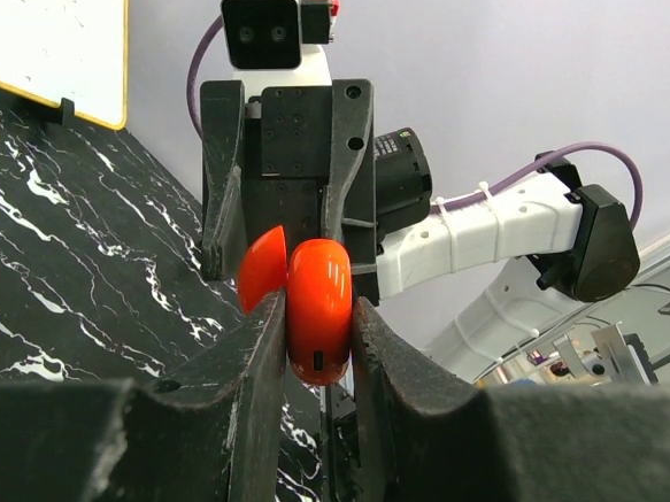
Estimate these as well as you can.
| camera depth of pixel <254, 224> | 9.6 in |
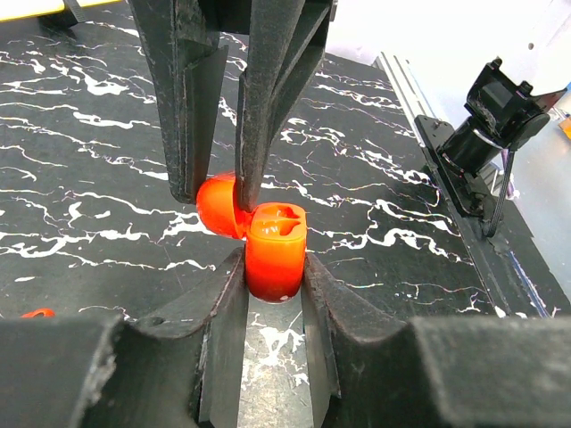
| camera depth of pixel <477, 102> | 16.6 in |
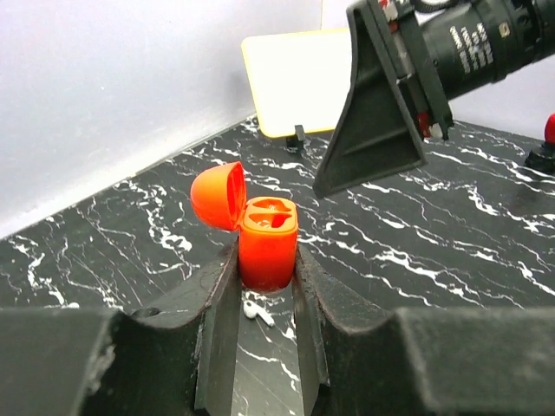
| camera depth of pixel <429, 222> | 16.2 in |
